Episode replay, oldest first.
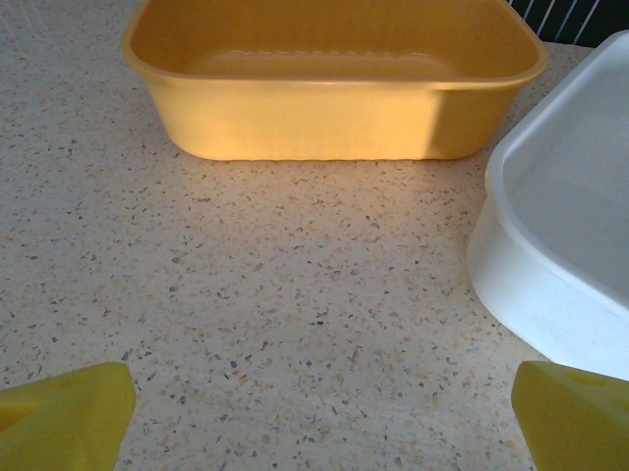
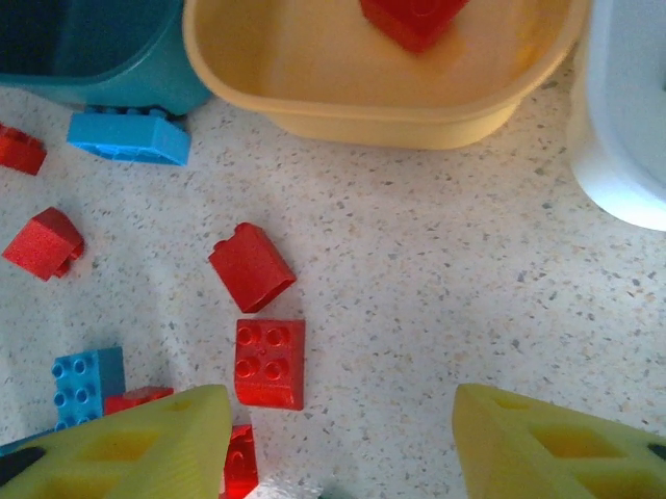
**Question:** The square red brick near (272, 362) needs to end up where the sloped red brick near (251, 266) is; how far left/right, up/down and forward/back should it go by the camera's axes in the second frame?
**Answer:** 0.013 m left, 0.046 m up, 0.018 m forward.

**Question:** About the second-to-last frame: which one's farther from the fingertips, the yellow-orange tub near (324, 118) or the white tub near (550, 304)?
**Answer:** The yellow-orange tub.

